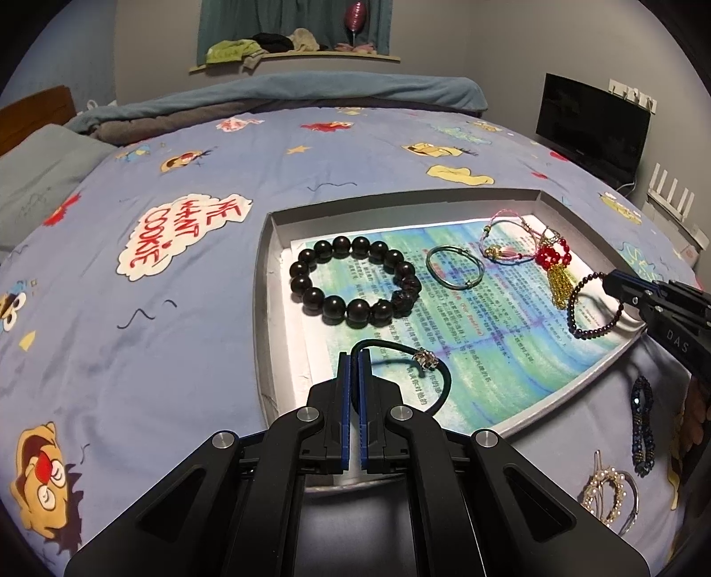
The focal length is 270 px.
<question>Give the depth of the spot at (264,387) relative to the camera. Roughly is fine.</question>
<answer>4 inches from the camera.</answer>
<question>How far back from the lens is the spot at (172,296)? Roughly is fine.</question>
<answer>Around 7 inches.</answer>
<question>How far from the camera would you say the spot at (259,203) is? Roughly is fine.</question>
<answer>Close to 11 inches.</answer>
<question>Which is the more faraway one, the spot at (308,224) or the spot at (510,412)?</question>
<answer>the spot at (308,224)</answer>
<question>Work out how far the spot at (264,387) is from the spot at (259,203). Roughly is fine.</question>
<answer>Just about 9 inches.</answer>
<question>Camera-to-spot at (405,246) range? Roughly is fine.</question>
<answer>Looks like 9 inches.</answer>
<question>Need depth of the spot at (161,392) from the camera. Roughly is fine.</question>
<answer>It's roughly 5 inches from the lens.</answer>
